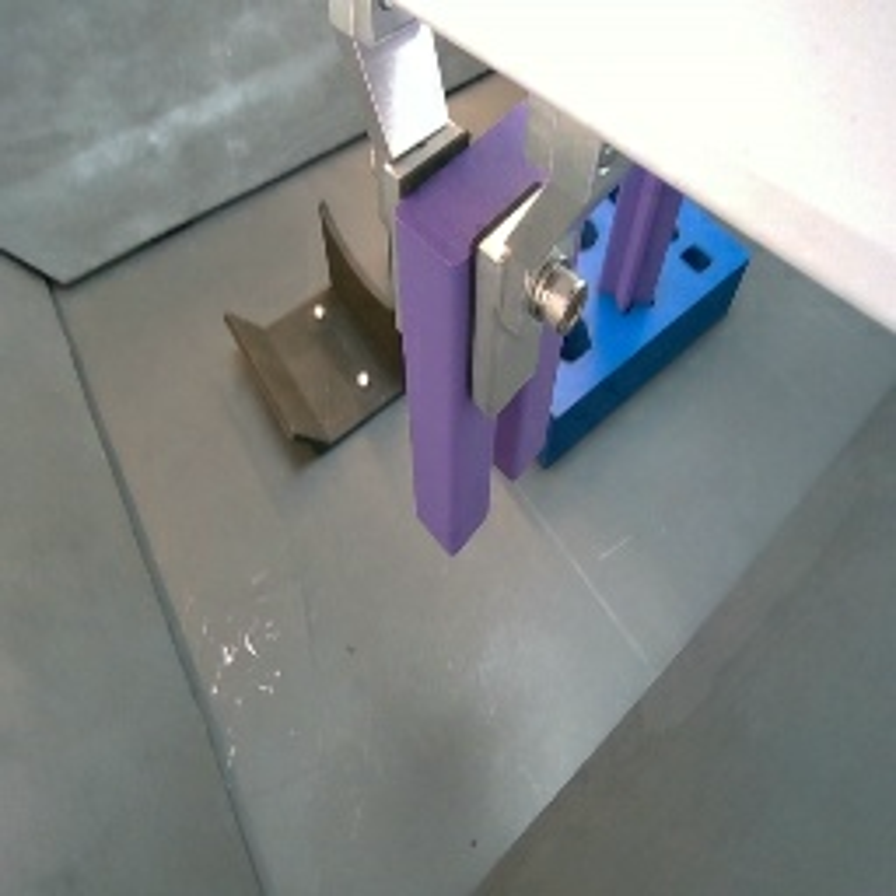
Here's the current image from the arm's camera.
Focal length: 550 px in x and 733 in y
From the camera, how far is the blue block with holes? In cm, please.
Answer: approx. 47.0 centimetres
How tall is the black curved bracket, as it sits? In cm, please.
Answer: approx. 5.0 centimetres
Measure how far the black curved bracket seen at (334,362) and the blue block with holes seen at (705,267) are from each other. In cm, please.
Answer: approx. 32.7 centimetres
